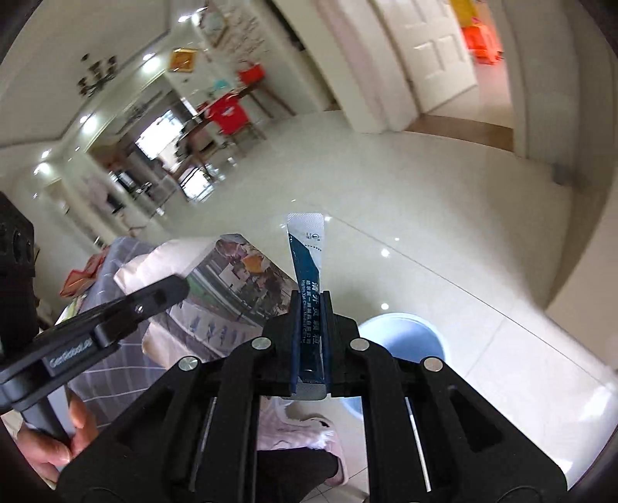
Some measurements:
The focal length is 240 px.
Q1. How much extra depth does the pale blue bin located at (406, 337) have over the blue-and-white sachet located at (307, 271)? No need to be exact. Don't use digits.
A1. Forty-five centimetres.

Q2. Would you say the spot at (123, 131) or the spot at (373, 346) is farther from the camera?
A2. The spot at (123, 131).

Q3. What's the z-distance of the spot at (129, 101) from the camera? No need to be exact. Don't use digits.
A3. Two hundred eighty-two centimetres.

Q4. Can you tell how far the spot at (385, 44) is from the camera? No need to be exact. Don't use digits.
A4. One hundred six centimetres.

